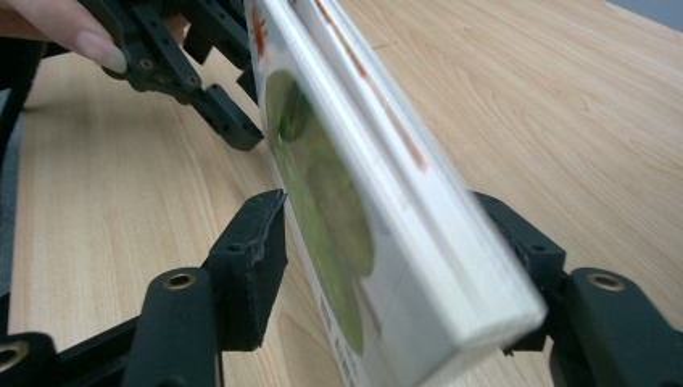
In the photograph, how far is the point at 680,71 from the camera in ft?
1.024

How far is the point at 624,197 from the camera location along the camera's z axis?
0.227 m

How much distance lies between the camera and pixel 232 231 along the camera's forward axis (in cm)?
7.8

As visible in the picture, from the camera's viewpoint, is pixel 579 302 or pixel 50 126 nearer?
pixel 579 302

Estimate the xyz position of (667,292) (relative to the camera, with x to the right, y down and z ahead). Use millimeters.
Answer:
(176, 53, 187)

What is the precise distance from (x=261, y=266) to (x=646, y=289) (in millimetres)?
219

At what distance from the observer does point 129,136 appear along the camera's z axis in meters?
0.273

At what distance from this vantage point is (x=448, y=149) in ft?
0.844

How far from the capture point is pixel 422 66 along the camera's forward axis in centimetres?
32.4

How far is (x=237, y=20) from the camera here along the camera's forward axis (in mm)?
215

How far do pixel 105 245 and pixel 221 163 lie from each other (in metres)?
0.088

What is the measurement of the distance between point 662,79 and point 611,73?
0.040 m

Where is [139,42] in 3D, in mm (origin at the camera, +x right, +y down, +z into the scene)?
(-101, -76, 174)

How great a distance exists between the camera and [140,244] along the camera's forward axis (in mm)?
211

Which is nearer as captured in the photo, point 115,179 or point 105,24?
point 105,24

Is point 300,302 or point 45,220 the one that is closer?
point 300,302

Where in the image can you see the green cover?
(322, 194)

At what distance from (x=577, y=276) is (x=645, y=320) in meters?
0.012
